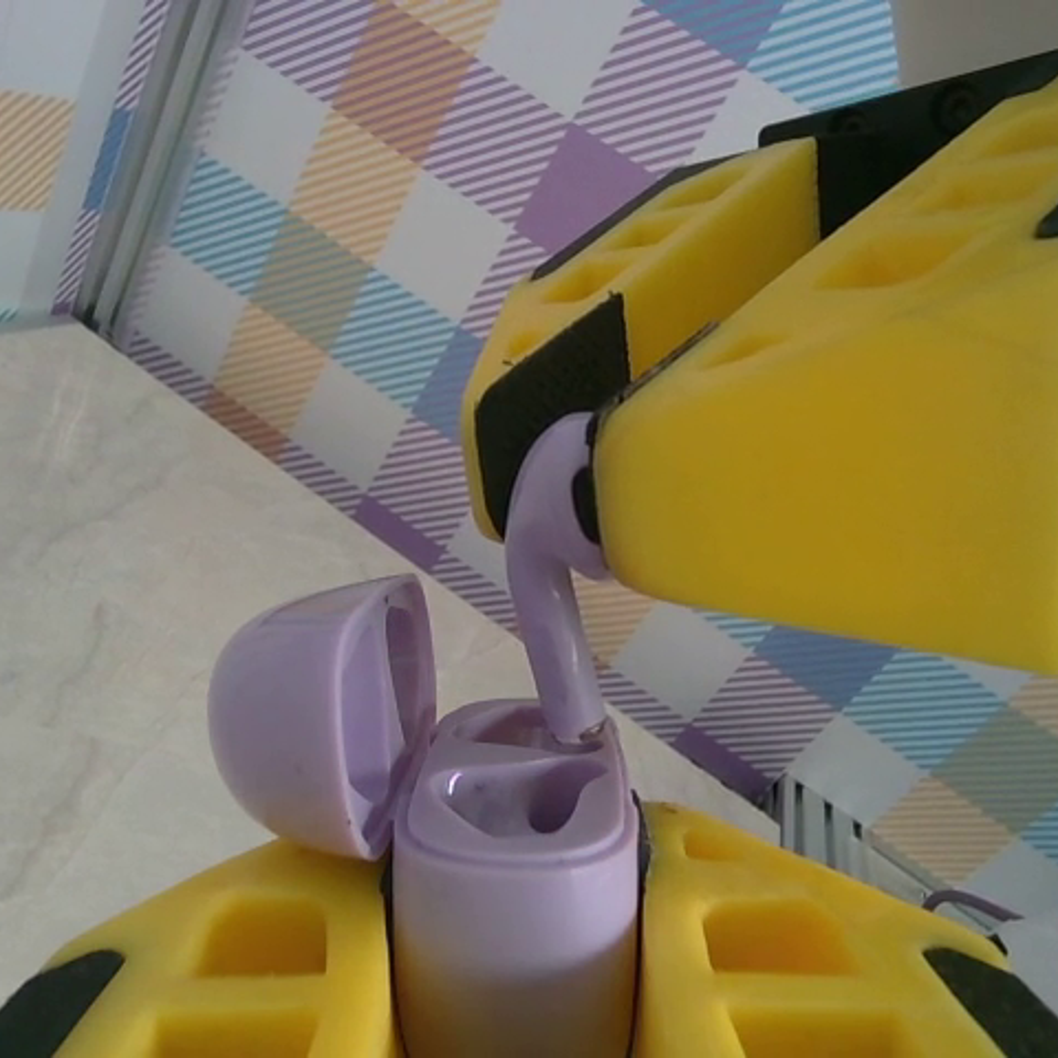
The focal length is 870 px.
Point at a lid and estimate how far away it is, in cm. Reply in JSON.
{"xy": [322, 710], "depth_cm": 6.4}
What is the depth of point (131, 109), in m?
0.690
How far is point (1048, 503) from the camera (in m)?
0.061
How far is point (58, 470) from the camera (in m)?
0.563
